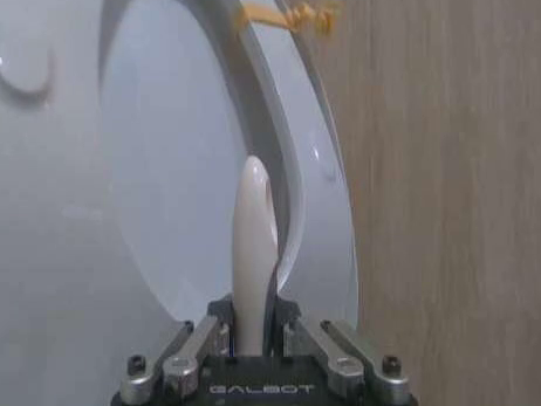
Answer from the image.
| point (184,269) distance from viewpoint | 0.34 m |
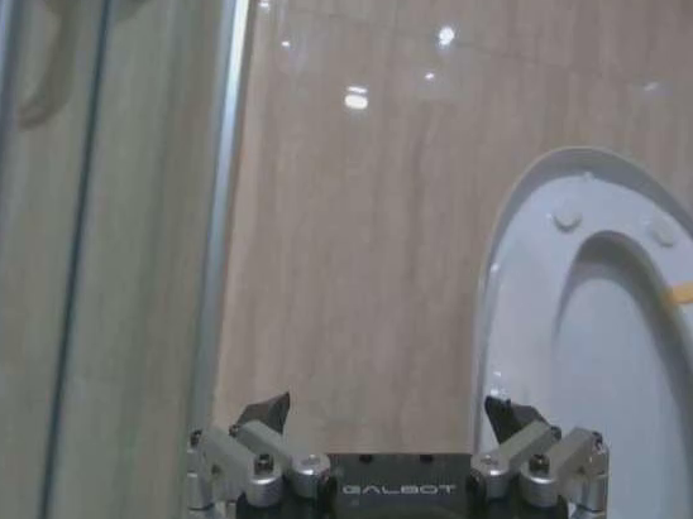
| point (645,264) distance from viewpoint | 0.52 m |
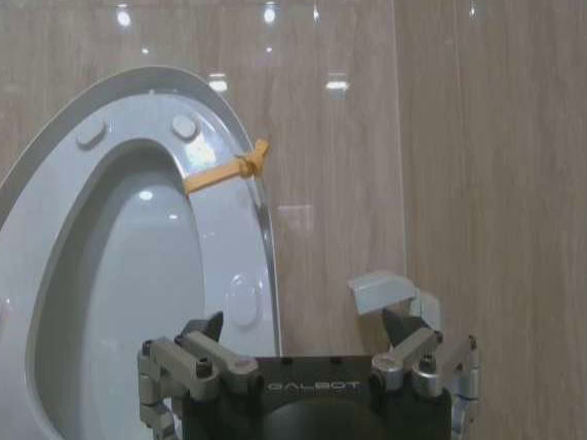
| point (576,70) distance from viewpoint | 0.34 m |
